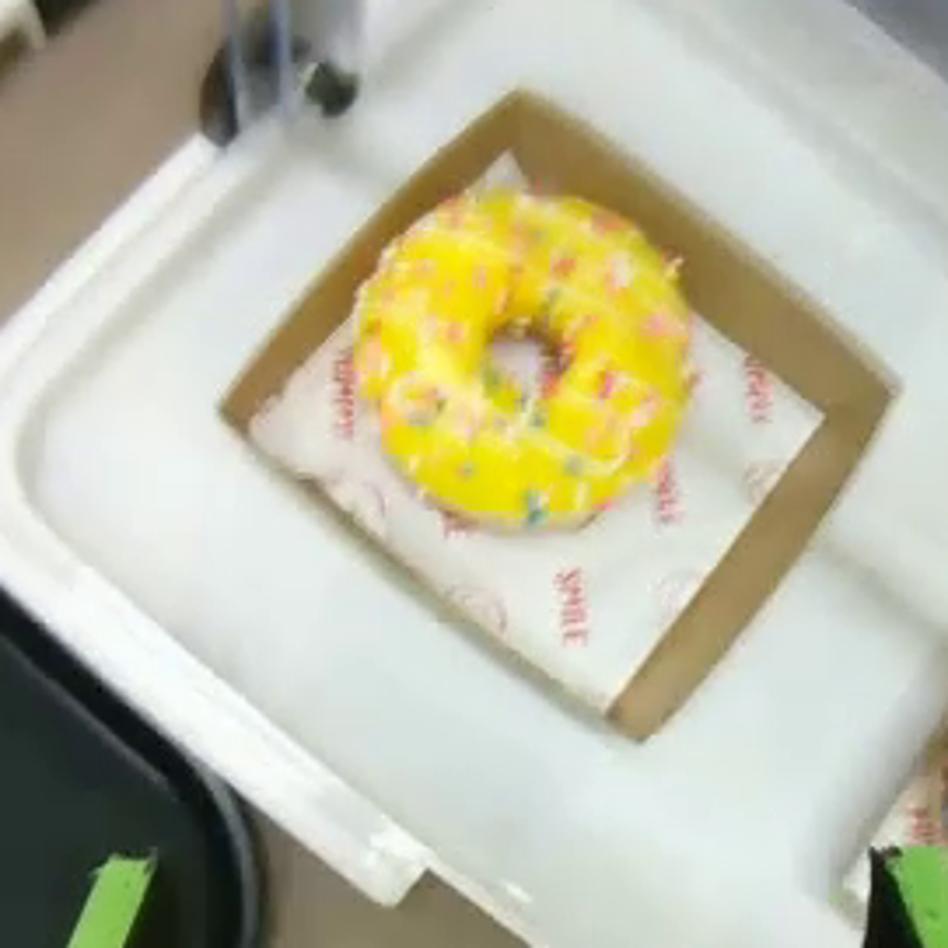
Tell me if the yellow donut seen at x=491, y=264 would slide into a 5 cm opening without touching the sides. nope
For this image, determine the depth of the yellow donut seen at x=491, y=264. 33.5 cm
